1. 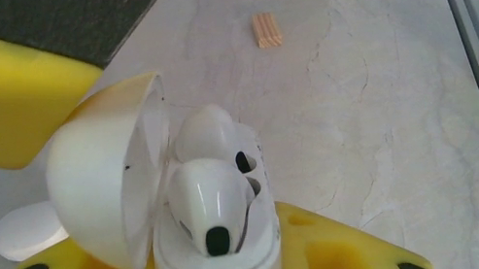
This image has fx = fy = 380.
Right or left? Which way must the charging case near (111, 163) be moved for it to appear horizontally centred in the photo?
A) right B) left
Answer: A
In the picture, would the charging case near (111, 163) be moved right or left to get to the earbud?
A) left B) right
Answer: B
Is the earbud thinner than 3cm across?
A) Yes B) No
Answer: A
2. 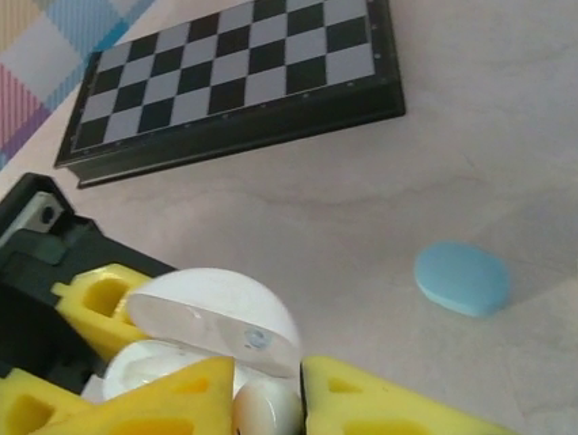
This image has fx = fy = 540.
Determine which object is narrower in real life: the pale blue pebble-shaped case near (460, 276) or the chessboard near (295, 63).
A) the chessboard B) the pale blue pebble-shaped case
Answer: B
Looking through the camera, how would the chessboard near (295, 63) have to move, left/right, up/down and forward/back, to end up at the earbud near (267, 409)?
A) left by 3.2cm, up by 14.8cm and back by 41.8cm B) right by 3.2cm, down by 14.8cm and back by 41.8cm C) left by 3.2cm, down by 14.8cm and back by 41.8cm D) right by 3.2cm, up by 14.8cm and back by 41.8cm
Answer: C
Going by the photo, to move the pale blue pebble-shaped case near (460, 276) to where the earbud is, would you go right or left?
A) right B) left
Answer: B
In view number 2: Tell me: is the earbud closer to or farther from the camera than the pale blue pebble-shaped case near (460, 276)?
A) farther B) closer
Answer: B
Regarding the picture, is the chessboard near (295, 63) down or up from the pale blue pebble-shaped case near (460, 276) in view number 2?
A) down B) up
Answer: B
